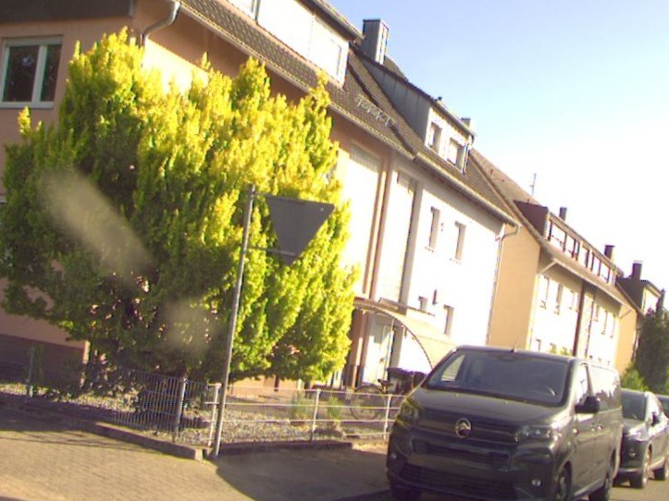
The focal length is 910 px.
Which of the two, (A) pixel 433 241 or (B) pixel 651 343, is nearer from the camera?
(A) pixel 433 241

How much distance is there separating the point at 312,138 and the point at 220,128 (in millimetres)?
1760

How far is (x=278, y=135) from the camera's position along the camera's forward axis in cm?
1199

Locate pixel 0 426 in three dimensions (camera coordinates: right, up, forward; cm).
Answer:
(-382, -193, 1016)

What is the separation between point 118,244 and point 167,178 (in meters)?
1.23

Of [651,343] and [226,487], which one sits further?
[651,343]

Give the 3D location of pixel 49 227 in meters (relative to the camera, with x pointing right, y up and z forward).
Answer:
(-3.54, 0.26, 11.28)

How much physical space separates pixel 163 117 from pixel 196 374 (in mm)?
3185

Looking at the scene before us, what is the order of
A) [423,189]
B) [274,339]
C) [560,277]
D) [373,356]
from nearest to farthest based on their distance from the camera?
[274,339], [373,356], [423,189], [560,277]

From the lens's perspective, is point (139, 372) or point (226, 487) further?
point (139, 372)

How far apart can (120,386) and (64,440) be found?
1.85 m

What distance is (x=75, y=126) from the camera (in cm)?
1183

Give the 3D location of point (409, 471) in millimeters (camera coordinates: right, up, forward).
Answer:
(797, -2260, 9569)

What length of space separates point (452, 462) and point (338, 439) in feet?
17.6

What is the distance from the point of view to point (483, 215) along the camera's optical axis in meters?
32.7

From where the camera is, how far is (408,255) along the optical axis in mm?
27443

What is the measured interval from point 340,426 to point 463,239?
15.9m

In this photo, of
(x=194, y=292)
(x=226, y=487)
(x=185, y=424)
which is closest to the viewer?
(x=226, y=487)

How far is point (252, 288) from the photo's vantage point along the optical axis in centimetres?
1076

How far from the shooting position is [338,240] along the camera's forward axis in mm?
12287

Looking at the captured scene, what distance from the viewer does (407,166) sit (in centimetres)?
2640

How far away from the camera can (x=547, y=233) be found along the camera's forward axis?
4220cm

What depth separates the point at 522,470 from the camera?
29.8ft
